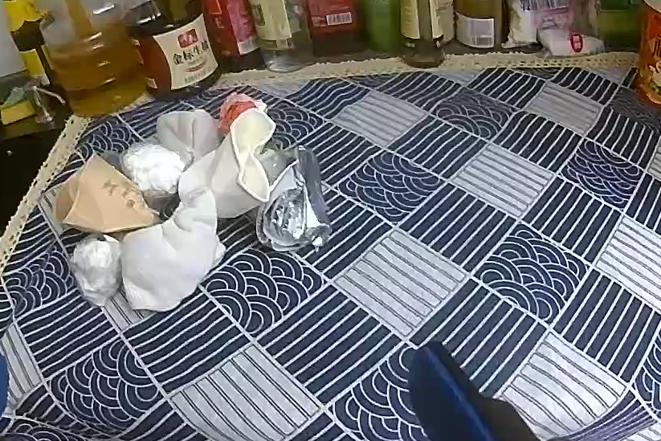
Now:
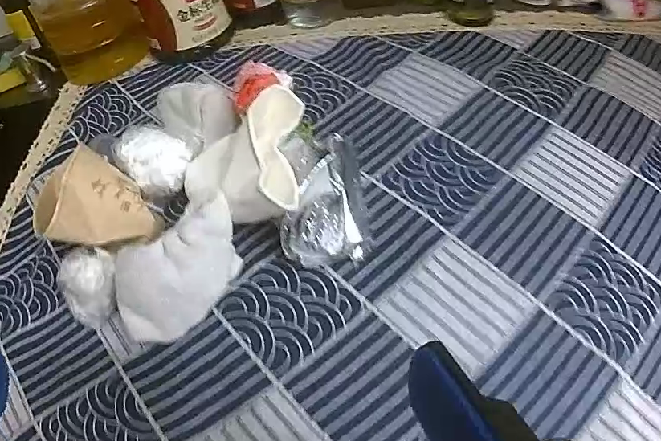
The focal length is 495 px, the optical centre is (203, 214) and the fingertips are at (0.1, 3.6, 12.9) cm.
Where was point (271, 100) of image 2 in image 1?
[249, 120]
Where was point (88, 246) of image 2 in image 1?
[99, 233]
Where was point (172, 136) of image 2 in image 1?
[168, 150]
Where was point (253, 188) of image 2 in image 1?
[234, 185]
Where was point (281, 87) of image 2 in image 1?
[257, 111]
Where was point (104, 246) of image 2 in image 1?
[112, 233]
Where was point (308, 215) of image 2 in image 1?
[278, 206]
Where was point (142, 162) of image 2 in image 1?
[144, 170]
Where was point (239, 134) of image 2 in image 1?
[224, 146]
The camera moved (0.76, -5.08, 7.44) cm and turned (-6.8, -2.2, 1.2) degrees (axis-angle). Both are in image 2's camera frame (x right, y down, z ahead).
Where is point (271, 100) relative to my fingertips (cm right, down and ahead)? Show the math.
Same point in image 1: (249, 120)
Lens distortion: small
With the camera's turn undone = (249, 120) rotated by (6.8, 2.2, -1.2) degrees = (267, 56)
Shift in y = 56 − 100 = -44 px
Pixels from centre = 56 − 214 = -158 px
Depth = (focal length × move down − pixels from centre × move ahead) ÷ shift = (495 × (-5.08) − (-158) × 7.44) ÷ (-44) = (-2514.6 − (-1175.52)) ÷ (-44) = -1339.08 ÷ (-44) = 30.4 cm
Right of the camera ≈ 4.3 cm
Down from the camera ≈ -7.1 cm
From the fingertips = (right, down, depth) − fingertips = (4.3, -7.1, 30.4) − (0.1, 3.6, 12.9) = (4.2, -10.7, 17.5) cm
Between the fingers? no
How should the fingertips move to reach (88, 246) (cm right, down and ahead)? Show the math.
Same point in image 1: (99, 233)
Lens distortion: small
With the camera's turn undone = (99, 233) rotated by (6.8, 2.2, -1.2) degrees = (118, 176)
Shift in y = 176 − 246 = -70 px
Pixels from centre = 176 − 214 = -38 px
Depth = (focal length × move down − pixels from centre × move ahead) ÷ shift = (495 × (-5.08) − (-38) × 7.44) ÷ (-70) = (-2514.6 − (-282.72)) ÷ (-70) = -2231.88 ÷ (-70) = 31.9 cm
Right of the camera = (x − centre x) × depth ÷ focal length = (88 − 203) × 31.9 ÷ 495 = -7.4 cm
Down from the camera = (y − centre y) × depth ÷ focal length = (246 − 214) × 31.9 ÷ 495 = 2.1 cm
From the fingertips = (right, down, depth) − fingertips = (-7.4, 2.1, 31.9) − (0.1, 3.6, 12.9) = (-7.5, -1.5, 19.0) cm
Between the fingers? no
